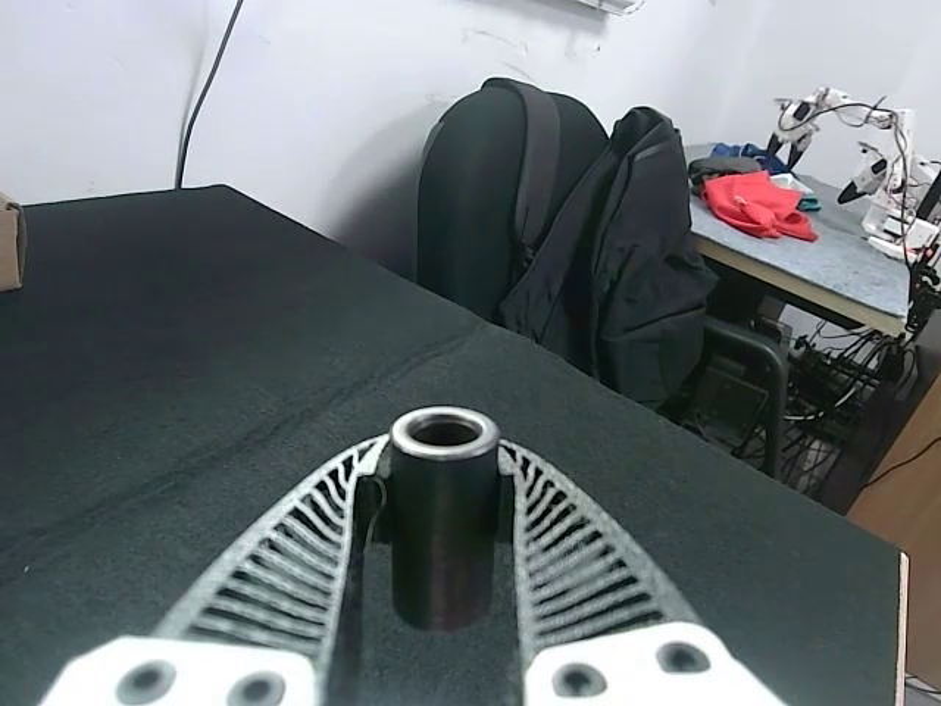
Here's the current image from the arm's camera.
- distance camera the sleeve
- 11.7cm.
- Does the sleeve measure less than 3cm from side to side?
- Yes.
